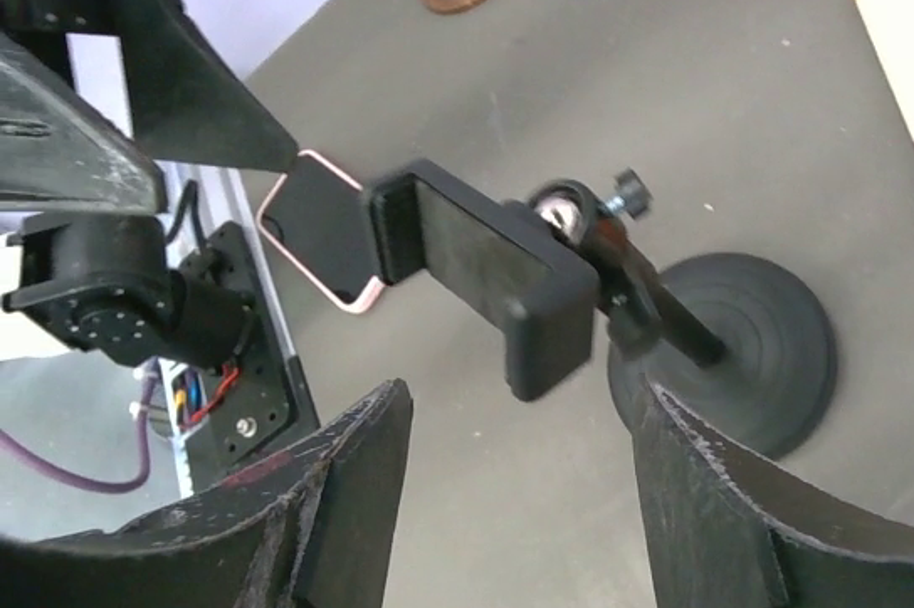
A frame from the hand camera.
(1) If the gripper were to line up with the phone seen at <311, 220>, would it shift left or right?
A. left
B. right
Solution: A
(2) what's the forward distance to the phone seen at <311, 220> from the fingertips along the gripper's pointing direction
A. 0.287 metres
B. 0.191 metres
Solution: A
